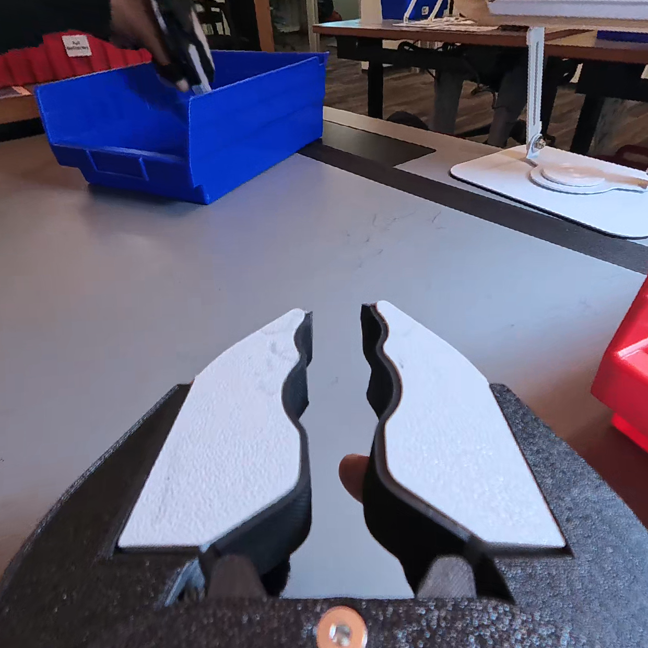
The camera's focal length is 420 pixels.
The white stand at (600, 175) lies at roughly 444mm from the camera.
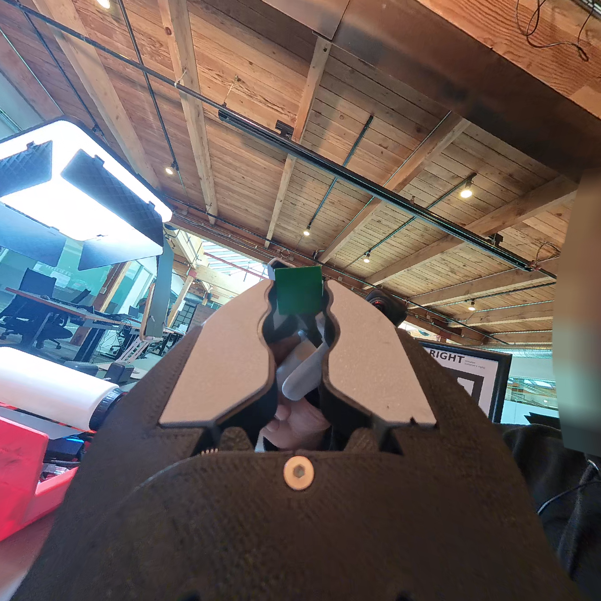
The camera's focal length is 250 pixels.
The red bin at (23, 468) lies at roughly 243mm from the camera.
